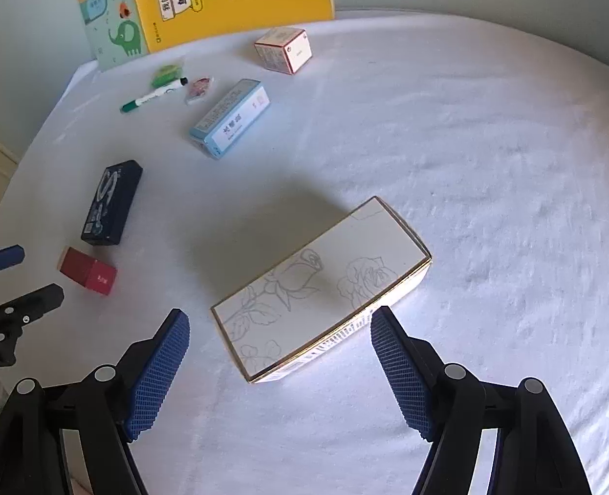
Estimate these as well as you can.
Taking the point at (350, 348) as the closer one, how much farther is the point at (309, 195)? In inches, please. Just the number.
1.8

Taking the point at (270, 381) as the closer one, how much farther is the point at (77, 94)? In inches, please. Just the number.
10.7

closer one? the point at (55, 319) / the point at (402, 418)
point at (402, 418)

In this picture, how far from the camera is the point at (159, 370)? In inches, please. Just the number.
3.3

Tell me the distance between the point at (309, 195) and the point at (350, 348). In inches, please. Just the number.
4.6

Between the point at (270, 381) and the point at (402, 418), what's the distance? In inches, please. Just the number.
3.5

